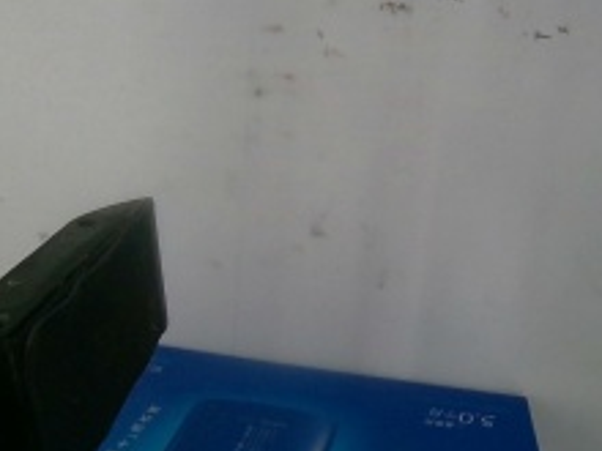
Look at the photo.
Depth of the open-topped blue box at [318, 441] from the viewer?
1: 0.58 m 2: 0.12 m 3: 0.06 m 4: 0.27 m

4: 0.27 m

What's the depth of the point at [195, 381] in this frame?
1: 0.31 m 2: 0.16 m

1: 0.31 m

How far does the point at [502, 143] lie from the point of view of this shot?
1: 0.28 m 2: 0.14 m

1: 0.28 m

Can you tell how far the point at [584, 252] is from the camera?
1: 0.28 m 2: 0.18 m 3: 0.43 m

1: 0.28 m

